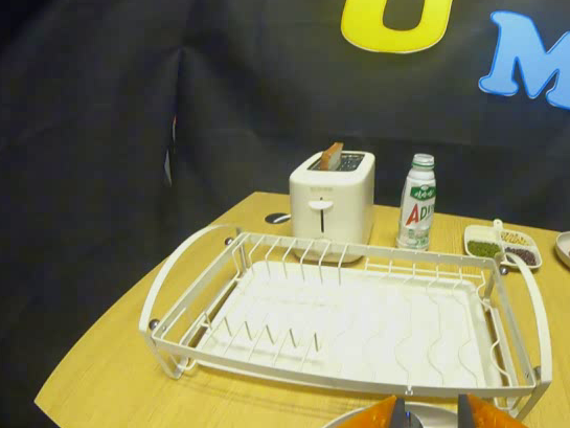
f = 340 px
For the wooden table near 199,422 and the drink bottle near 416,203, which is farther from the camera?
=> drink bottle
How far is pixel 235,58 from me, looking through this camera? Report lengths in centimetres. Leave out the unit.
=> 93.0
Which is closest to the camera between pixel 169,244 and the white toaster near 331,197?
=> white toaster near 331,197
I'm trying to figure out if pixel 392,194 or pixel 305,174 is closer to the camera. Which?
=> pixel 305,174
How far does the camera sit from pixel 520,347? Report lengths in centimetres. Leave out the unit.
=> 25.9
Pixel 194,117: less than 200 cm from camera? (yes/no)
=> Yes.
How far does pixel 323,99 lie from the point of view of this shot? Report lengths in centimetres. Leave out the unit.
=> 90.7
In three-dimensional space, how far apart are the wooden table near 199,422 and the white toaster near 331,197? Report lengths in centimetres. Leave out the unit.
=> 40.6
